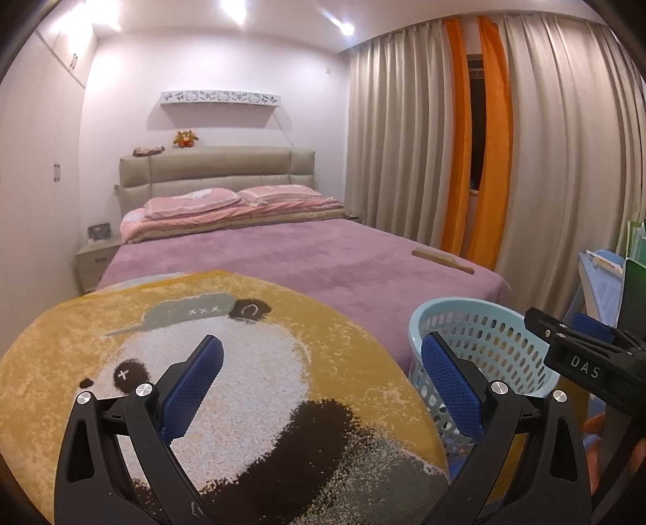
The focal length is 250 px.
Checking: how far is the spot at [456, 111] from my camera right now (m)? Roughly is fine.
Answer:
It's 1.51 m away.
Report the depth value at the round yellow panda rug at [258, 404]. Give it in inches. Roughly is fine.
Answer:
The round yellow panda rug at [258, 404] sits about 7 in away.
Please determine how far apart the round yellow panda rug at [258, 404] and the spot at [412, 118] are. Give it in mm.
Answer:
Close to 2393 mm.
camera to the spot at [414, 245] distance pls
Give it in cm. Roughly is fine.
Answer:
Estimated at 143 cm.
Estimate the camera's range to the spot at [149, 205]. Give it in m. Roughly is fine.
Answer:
Somewhere near 1.39 m.
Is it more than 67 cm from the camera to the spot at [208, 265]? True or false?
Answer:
true
